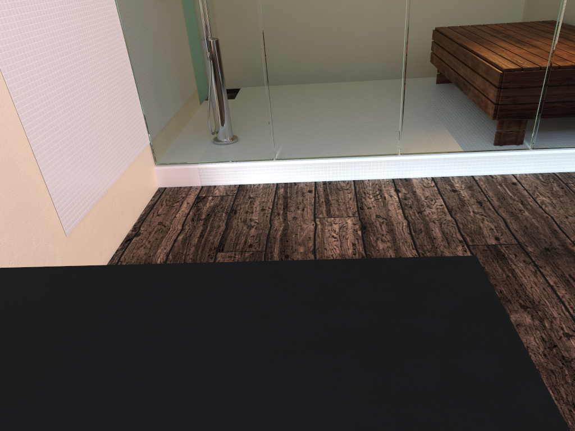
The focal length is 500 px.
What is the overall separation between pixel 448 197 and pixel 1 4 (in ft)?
6.57

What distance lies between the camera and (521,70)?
2.43 m

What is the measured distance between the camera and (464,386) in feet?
1.36

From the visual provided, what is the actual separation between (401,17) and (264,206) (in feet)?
3.65

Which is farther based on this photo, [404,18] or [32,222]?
[404,18]

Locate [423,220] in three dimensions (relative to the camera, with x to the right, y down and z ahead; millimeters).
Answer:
(630, -70, 2301)

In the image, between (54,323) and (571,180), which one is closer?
(54,323)

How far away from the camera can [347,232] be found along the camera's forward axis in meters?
2.25

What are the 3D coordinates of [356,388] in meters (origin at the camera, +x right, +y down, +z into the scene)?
(0.06, 0.13, 0.42)

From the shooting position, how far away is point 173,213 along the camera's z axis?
253cm

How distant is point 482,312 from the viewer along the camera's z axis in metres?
0.49

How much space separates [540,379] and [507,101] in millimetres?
2414

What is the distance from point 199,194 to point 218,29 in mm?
848

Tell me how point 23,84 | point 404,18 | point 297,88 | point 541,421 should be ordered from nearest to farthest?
point 541,421 < point 23,84 < point 404,18 < point 297,88

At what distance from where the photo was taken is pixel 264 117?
2614mm

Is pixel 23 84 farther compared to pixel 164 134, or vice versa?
pixel 164 134

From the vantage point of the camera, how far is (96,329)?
506 mm

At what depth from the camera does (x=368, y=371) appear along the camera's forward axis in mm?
434

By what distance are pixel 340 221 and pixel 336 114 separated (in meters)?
0.62

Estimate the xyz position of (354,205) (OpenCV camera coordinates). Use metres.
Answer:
(0.33, -0.15, 2.49)

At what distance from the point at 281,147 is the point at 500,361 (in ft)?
7.72

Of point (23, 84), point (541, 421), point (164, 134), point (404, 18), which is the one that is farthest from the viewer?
point (164, 134)

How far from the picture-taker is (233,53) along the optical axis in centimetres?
245
